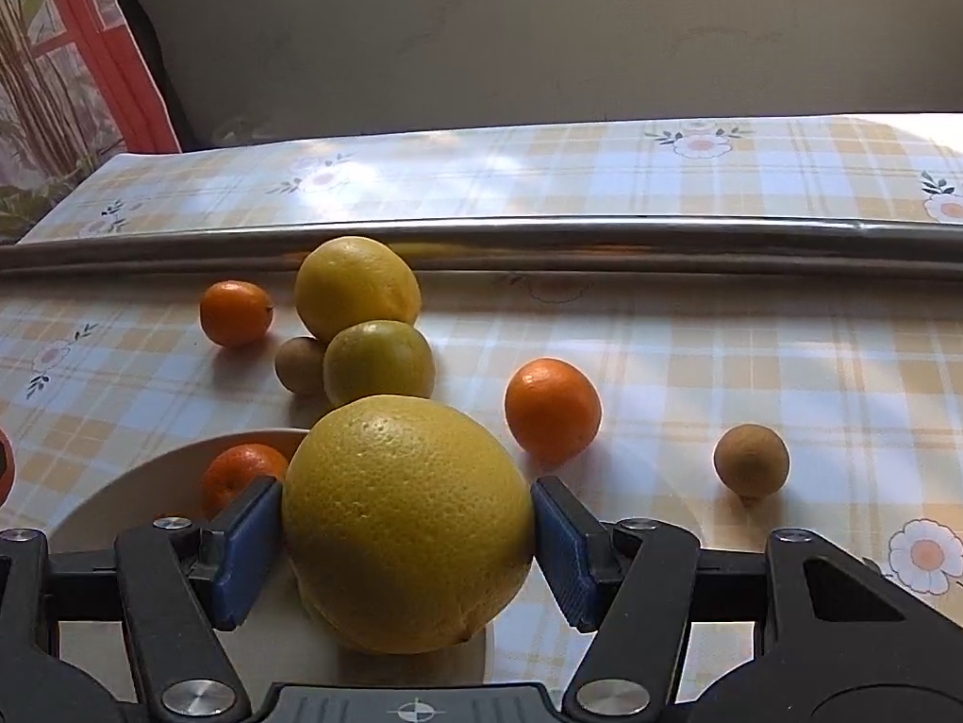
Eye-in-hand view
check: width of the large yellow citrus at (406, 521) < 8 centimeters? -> yep
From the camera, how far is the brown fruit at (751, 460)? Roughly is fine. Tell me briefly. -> Seen from the camera, the brown fruit at (751, 460) lies at a depth of 22 centimeters.
